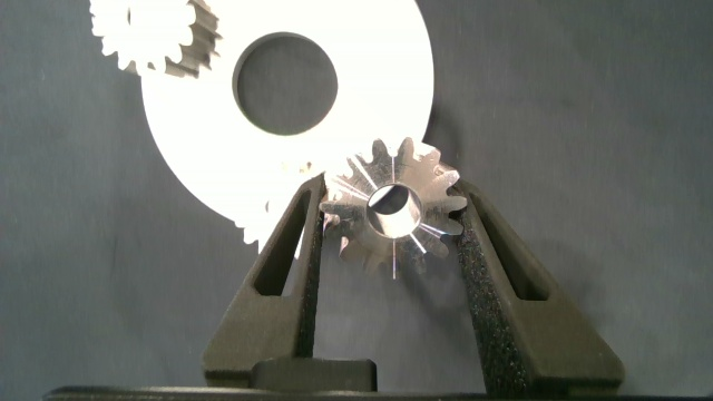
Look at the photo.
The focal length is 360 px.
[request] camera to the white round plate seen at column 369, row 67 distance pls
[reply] 163 mm.
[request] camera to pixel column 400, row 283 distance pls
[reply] 193 mm.
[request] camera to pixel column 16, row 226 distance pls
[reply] 194 mm.
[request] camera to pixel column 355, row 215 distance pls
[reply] 104 mm.
